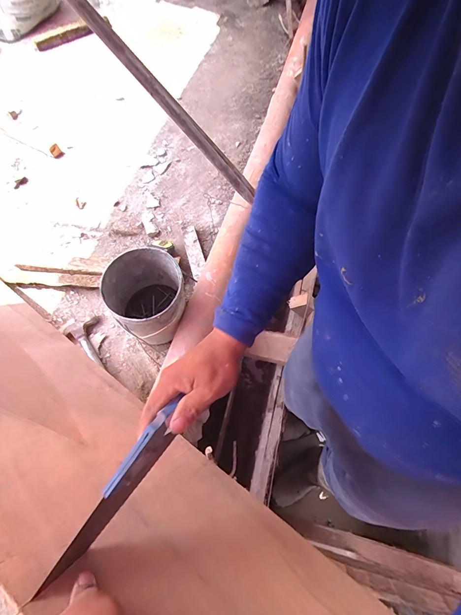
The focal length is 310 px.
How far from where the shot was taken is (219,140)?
3.647 feet

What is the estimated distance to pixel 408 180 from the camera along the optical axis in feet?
0.579

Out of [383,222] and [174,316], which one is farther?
[174,316]

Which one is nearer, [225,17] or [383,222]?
[383,222]

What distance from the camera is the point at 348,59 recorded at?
0.633ft

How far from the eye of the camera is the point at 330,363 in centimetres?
32.6

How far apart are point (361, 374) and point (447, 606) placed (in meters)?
0.713

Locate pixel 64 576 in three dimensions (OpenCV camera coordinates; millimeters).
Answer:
(-182, 294, 337)

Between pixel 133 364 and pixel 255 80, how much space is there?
48.04 inches

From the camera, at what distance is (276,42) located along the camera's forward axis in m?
1.317

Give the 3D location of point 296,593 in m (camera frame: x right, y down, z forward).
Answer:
(0.092, 0.399, 0.430)

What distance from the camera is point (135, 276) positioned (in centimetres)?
76.7

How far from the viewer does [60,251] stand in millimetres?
904

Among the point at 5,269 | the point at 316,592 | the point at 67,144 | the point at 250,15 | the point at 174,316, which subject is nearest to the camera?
the point at 316,592

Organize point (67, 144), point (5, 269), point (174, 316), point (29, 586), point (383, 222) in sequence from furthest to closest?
point (67, 144), point (5, 269), point (174, 316), point (29, 586), point (383, 222)

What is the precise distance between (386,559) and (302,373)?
0.568 m

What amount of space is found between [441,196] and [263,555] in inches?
20.99

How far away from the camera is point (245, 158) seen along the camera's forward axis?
108.7cm

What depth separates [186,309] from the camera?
74.5 cm

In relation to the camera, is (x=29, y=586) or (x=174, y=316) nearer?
(x=29, y=586)

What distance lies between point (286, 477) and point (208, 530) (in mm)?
811

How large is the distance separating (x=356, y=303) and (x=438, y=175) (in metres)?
0.113

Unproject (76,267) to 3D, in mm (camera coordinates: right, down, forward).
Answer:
(-428, -110, 855)
